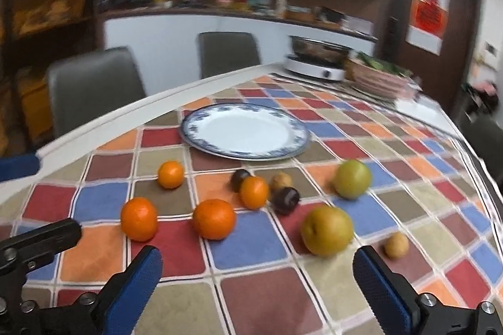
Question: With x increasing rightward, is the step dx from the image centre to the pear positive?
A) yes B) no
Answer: A

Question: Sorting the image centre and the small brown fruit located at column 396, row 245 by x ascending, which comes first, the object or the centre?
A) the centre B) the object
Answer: A

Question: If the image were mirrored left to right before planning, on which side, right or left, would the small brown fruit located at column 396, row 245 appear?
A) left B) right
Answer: A

